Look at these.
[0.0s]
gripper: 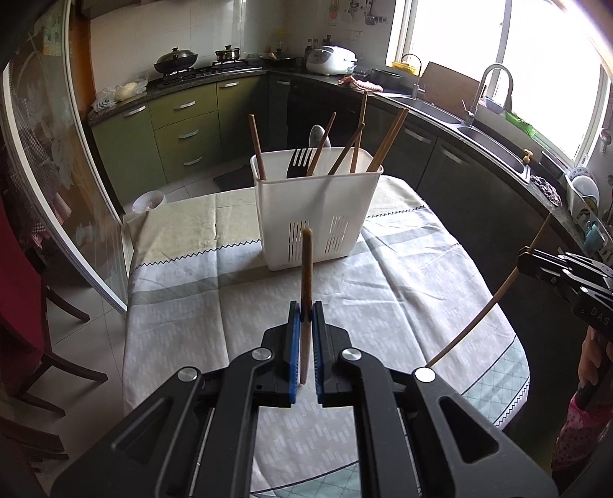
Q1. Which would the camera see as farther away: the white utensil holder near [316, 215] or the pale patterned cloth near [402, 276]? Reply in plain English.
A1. The pale patterned cloth, it's more distant.

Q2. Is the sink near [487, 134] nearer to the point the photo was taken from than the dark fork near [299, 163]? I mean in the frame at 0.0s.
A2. no

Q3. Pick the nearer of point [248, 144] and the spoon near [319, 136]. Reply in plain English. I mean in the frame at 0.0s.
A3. The spoon near [319, 136] is closest.

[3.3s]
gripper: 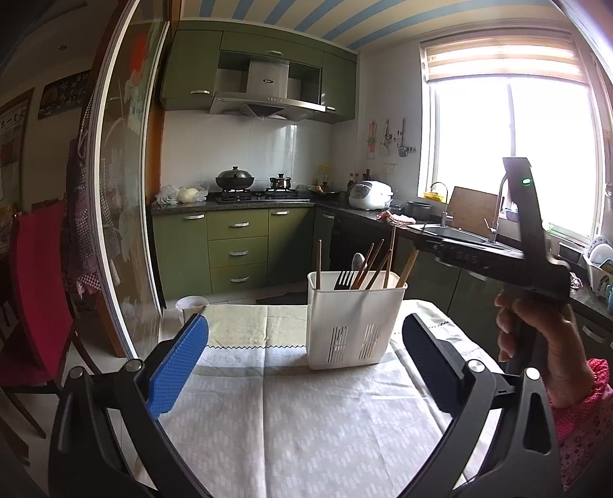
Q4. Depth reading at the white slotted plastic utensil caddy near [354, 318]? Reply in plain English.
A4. The camera is 32.6 centimetres from the white slotted plastic utensil caddy near [354, 318].

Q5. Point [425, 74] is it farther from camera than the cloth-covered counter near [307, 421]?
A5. yes

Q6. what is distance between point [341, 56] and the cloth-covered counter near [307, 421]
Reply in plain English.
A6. 260.2 centimetres or so.

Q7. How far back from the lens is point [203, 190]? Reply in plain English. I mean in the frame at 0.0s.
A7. It's 159.2 centimetres away.

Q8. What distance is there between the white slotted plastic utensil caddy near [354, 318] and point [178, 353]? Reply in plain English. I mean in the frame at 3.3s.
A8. Close to 28.1 centimetres.

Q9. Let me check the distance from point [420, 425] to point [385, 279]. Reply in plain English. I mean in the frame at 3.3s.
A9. That's roughly 24.6 centimetres.

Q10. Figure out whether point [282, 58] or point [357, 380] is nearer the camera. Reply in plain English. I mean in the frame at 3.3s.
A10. Point [357, 380], by the look of it.

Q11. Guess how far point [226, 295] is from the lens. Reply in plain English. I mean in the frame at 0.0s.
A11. I'd estimate 30.8 centimetres.

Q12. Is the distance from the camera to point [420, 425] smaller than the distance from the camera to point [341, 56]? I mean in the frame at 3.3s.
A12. yes

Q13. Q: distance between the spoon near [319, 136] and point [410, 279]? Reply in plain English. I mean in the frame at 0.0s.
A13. Looks like 25.2 centimetres.

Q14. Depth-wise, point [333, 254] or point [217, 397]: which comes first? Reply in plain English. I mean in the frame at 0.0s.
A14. Going with point [217, 397].

